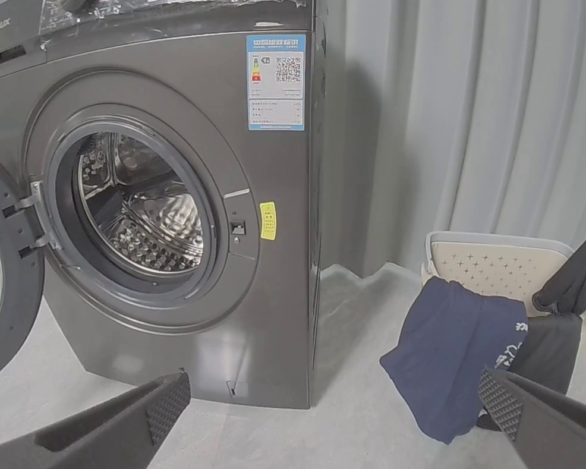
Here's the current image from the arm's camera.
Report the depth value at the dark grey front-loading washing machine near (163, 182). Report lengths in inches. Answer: Close to 29.4 inches.
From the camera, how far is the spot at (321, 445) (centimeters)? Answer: About 57.0 centimeters from the camera.
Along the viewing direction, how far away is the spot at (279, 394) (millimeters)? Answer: Close to 607 millimeters.
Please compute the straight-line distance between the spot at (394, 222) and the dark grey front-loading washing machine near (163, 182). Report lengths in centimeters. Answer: About 73.5 centimeters apart.
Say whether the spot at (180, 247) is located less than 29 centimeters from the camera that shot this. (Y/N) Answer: N
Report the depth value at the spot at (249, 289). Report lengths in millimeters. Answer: That's 475 millimeters.
